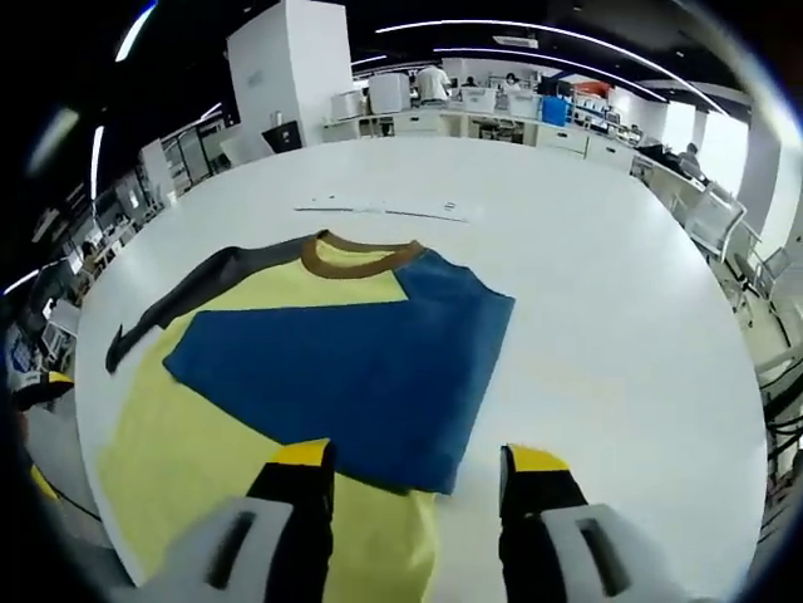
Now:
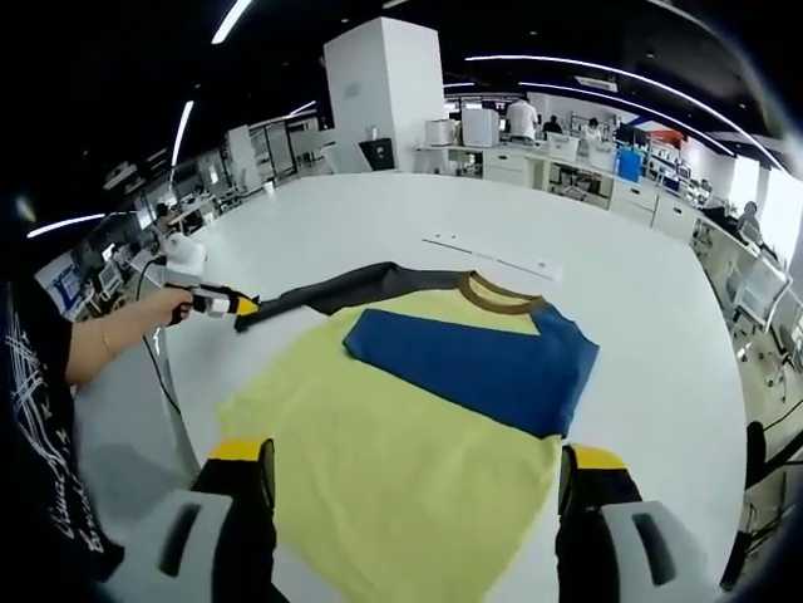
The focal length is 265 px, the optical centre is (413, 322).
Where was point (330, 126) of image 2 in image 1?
[236, 121]
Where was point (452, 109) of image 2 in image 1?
[365, 85]
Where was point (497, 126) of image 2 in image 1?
[407, 90]
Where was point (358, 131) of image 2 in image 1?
[262, 120]
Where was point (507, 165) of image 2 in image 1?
[420, 126]
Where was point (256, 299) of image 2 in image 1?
[121, 329]
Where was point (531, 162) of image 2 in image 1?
[446, 120]
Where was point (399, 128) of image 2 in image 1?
[304, 109]
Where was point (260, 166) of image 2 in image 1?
[176, 178]
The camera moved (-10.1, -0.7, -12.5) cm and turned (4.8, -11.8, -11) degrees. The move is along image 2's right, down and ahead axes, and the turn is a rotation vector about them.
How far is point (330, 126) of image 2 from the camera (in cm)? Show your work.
Match in image 1: (236, 121)
Lens distortion: too large to triangulate
Depth ≈ 251.3 cm
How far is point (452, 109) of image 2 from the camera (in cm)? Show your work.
Match in image 1: (365, 85)
Lens distortion: too large to triangulate
Depth ≈ 459.0 cm
